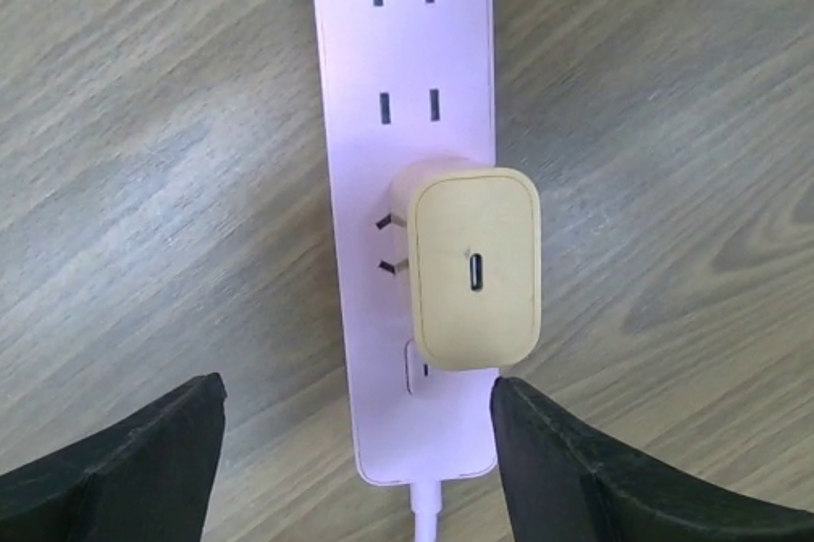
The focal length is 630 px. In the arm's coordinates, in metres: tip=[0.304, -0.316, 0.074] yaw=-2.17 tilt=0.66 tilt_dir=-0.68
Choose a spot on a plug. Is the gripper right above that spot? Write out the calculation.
Plug: at (469, 216)
Going straight down, the gripper lands at: (355, 352)
Gap right in the picture: about 0.023 m
Gap up in the picture: about 0.040 m
Picture right, in the arm's axes = (cos(yaw), sin(yaw)) = (cos(-2.17), sin(-2.17)) = (-0.564, -0.826)
Picture up, in the arm's axes = (-sin(yaw), cos(yaw)) = (0.826, -0.564)
Move = gap right * picture right + gap up * picture up = 0.023 * (-0.564, -0.826) + 0.040 * (0.826, -0.564) = (0.020, -0.042) m
Target = tip + move = (0.304, -0.316) + (0.020, -0.042) = (0.324, -0.358) m
Distance to move = sqrt(0.020^2 + (-0.042)^2) = 0.047 m
Lined up (within 0.02 m)? 0.047 >= 0.02, so no
